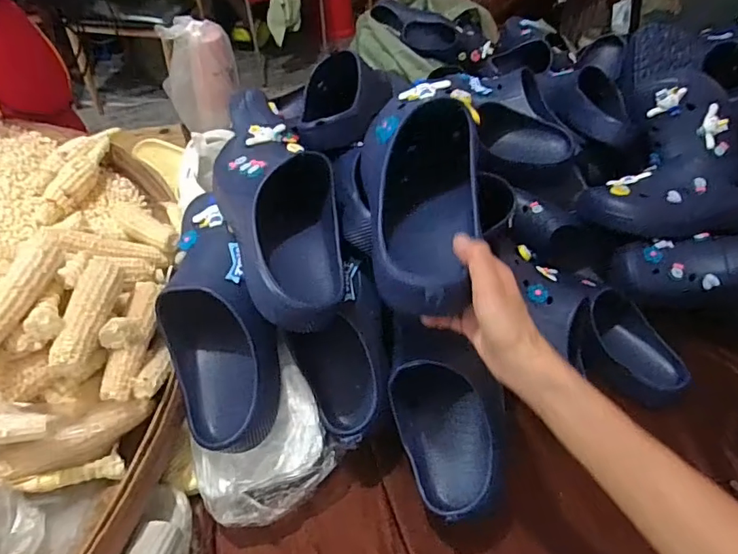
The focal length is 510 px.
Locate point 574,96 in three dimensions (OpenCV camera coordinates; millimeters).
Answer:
(371, -325, 919)

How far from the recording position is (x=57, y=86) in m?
1.095

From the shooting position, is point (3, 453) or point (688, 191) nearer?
point (3, 453)

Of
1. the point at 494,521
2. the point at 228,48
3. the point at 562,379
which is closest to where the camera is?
the point at 562,379

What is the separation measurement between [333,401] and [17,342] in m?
0.313

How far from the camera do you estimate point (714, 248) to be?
704 mm

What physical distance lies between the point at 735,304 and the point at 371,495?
57.0 centimetres

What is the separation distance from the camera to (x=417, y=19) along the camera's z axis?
1.634 metres

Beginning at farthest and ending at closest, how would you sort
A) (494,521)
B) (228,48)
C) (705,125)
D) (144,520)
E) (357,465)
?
(228,48)
(705,125)
(357,465)
(494,521)
(144,520)

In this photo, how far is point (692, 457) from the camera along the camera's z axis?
0.637 metres

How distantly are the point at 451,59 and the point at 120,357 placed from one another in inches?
55.81

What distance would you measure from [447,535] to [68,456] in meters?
0.397

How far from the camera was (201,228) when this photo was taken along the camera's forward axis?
0.600 meters

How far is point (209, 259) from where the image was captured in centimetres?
56.6

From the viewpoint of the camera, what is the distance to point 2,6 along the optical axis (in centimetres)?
91.8

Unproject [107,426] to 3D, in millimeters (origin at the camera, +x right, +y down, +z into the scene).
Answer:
(-262, 150, 512)

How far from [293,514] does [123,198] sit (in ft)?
2.015

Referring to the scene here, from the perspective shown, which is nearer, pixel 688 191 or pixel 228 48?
pixel 688 191

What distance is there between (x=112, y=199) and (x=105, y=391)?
48.2 centimetres

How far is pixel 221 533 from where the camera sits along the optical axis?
0.540 metres

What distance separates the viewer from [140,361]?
1.746 feet

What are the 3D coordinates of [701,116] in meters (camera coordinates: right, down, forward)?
(0.522, -0.251, 0.801)

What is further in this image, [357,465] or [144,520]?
[357,465]
